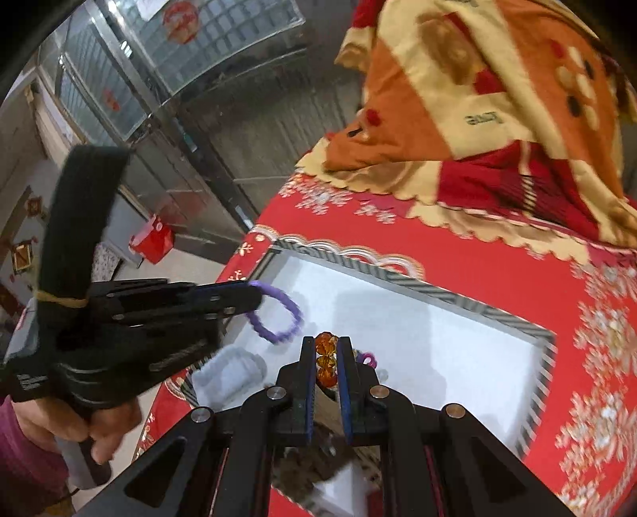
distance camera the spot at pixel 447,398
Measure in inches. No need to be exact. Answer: 7
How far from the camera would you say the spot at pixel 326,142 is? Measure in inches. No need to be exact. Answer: 16
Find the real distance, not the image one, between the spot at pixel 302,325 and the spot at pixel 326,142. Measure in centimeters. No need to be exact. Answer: 35
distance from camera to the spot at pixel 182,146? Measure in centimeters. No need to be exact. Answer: 82
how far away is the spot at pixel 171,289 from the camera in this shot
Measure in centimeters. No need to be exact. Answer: 15
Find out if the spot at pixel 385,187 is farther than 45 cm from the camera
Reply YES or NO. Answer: NO
